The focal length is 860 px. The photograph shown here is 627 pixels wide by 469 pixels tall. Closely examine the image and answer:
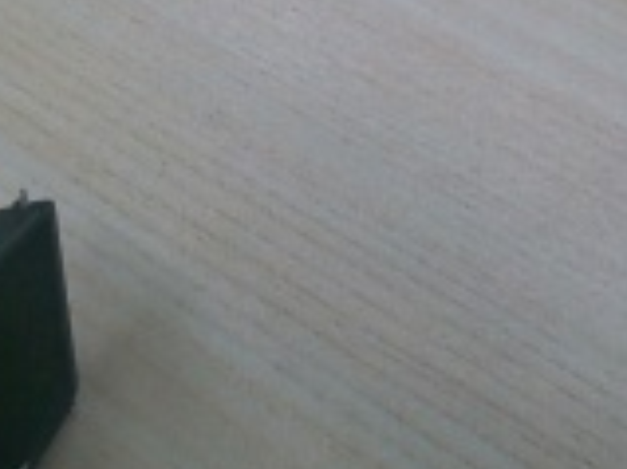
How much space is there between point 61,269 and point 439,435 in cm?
4.5

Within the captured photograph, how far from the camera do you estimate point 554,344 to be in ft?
0.33

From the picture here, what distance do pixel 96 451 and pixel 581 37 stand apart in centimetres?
8.2

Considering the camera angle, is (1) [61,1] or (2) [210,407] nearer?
(2) [210,407]

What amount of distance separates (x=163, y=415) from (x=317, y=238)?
0.091 feet

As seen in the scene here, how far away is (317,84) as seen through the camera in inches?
4.63

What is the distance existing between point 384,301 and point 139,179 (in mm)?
36

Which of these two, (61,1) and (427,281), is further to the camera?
(61,1)

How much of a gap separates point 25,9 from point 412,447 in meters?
0.08

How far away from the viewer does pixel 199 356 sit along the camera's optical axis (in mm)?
104

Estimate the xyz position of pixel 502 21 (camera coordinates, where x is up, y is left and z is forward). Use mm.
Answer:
(30, -27, 119)

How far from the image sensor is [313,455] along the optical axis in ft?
0.32

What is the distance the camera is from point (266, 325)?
0.344 feet

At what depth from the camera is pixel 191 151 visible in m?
0.12

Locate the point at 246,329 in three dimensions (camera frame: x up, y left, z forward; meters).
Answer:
(-0.011, 0.008, 0.105)

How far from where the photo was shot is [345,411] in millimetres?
100

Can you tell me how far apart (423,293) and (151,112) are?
4.5cm

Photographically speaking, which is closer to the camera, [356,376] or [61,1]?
[356,376]

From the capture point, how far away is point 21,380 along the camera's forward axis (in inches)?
3.11

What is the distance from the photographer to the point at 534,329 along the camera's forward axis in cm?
10.1

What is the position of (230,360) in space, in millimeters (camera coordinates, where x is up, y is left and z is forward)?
(-15, 9, 103)
